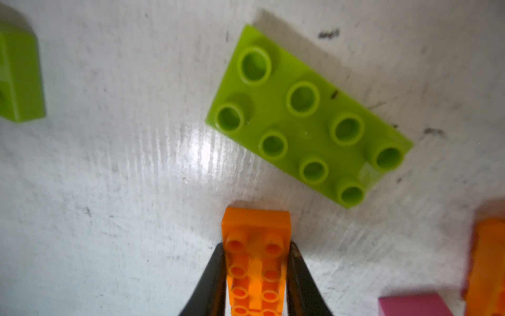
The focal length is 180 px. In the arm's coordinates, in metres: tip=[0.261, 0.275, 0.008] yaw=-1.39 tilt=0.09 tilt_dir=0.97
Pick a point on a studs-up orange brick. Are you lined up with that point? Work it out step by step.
Studs-up orange brick: at (256, 231)
Going straight down, the gripper lands at: (257, 255)
Gap right in the image ≈ 0.000 m
Gap up in the image ≈ 0.023 m
Image right, in the arm's axes = (cos(yaw), sin(yaw)) = (cos(-1.39), sin(-1.39)) = (0.180, -0.984)
Image up, in the arm's axes = (-sin(yaw), cos(yaw)) = (0.984, 0.180)
Move = gap right × image right + gap up × image up = 0.000 × (0.180, -0.984) + 0.023 × (0.984, 0.180) = (0.023, 0.004) m
Goal = tip + move = (0.261, 0.275) + (0.023, 0.004) = (0.284, 0.279) m
Distance to move = √(0.023² + 0.004²) = 0.023 m
Lined up (within 0.02 m)? 0.023 ≥ 0.02, so no
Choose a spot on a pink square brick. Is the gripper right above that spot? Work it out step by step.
Pink square brick: at (419, 305)
Going straight down, the gripper lands at: (257, 255)
Gap right in the image ≈ 0.090 m
Gap up in the image ≈ -0.026 m
Image right, in the arm's axes = (cos(yaw), sin(yaw)) = (cos(-1.39), sin(-1.39)) = (0.180, -0.984)
Image up, in the arm's axes = (-sin(yaw), cos(yaw)) = (0.984, 0.180)
Move = gap right × image right + gap up × image up = 0.090 × (0.180, -0.984) + (-0.026) × (0.984, 0.180) = (-0.009, -0.093) m
Goal = tip + move = (0.261, 0.275) + (-0.009, -0.093) = (0.252, 0.182) m
Distance to move = √((-0.009)² + (-0.093)²) = 0.093 m
Lined up (within 0.02 m)? 0.093 ≥ 0.02, so no
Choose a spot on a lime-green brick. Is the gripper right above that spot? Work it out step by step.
Lime-green brick: at (277, 109)
Going straight down, the gripper lands at: (257, 255)
Gap right in the image ≈ 0.007 m
Gap up in the image ≈ 0.074 m
Image right, in the arm's axes = (cos(yaw), sin(yaw)) = (cos(-1.39), sin(-1.39)) = (0.180, -0.984)
Image up, in the arm's axes = (-sin(yaw), cos(yaw)) = (0.984, 0.180)
Move = gap right × image right + gap up × image up = 0.007 × (0.180, -0.984) + 0.074 × (0.984, 0.180) = (0.074, 0.006) m
Goal = tip + move = (0.261, 0.275) + (0.074, 0.006) = (0.335, 0.281) m
Distance to move = √(0.074² + 0.006²) = 0.074 m
Lined up (within 0.02 m)? 0.074 ≥ 0.02, so no
